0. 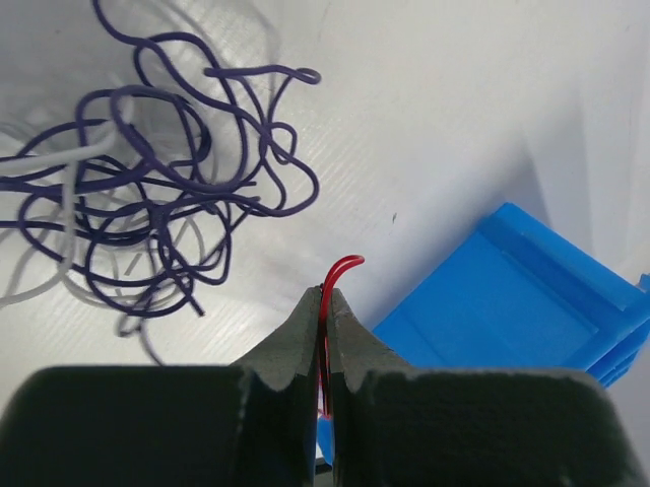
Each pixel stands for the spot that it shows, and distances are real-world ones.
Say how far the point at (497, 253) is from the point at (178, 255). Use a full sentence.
A string stretched from the point at (497, 253) to the point at (178, 255) would measure 21.2 cm.
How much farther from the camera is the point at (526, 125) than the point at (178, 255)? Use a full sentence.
The point at (526, 125) is more remote from the camera than the point at (178, 255) by 7.4 cm.
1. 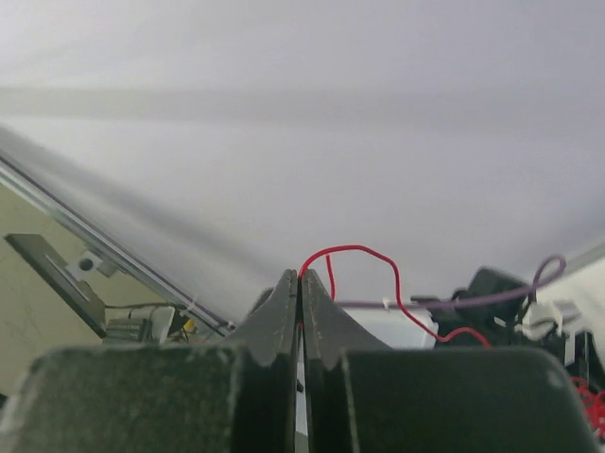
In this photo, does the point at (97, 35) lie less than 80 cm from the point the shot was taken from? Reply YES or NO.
YES.
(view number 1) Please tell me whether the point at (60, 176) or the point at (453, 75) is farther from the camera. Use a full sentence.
Of the point at (60, 176) and the point at (453, 75), the camera is farther from the point at (60, 176).
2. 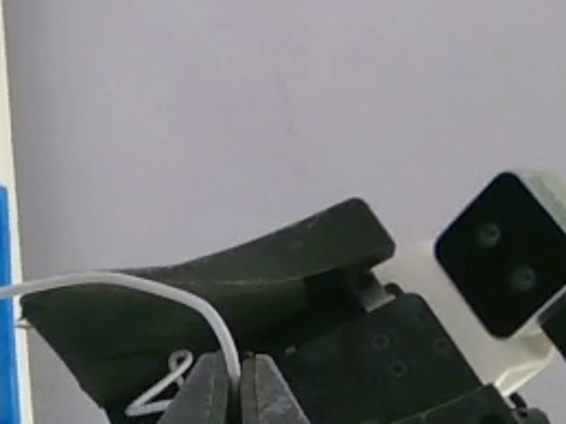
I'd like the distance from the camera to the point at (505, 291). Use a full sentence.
The distance from the camera to the point at (505, 291) is 26.6 cm.
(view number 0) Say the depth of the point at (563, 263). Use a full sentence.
From the lens, the point at (563, 263) is about 24.4 cm away.
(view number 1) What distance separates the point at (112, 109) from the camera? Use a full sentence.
Seen from the camera, the point at (112, 109) lies at a depth of 58.6 cm.
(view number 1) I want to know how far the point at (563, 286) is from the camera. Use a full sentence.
Looking through the camera, the point at (563, 286) is about 64.9 cm away.
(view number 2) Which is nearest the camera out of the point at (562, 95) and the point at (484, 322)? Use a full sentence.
Of the point at (562, 95) and the point at (484, 322), the camera is closer to the point at (484, 322).
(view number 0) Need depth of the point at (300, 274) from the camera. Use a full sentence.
Looking through the camera, the point at (300, 274) is about 22.2 cm away.
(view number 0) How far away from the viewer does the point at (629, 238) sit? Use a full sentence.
The distance from the camera to the point at (629, 238) is 54.1 cm.
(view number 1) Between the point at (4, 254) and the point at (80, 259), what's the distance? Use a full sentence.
The vector from the point at (4, 254) to the point at (80, 259) has a length of 226.5 cm.
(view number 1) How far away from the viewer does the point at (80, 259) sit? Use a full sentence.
Along the camera's viewing axis, the point at (80, 259) is 68.7 cm out.
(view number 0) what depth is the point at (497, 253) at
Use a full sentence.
The point at (497, 253) is at a depth of 27.7 cm.
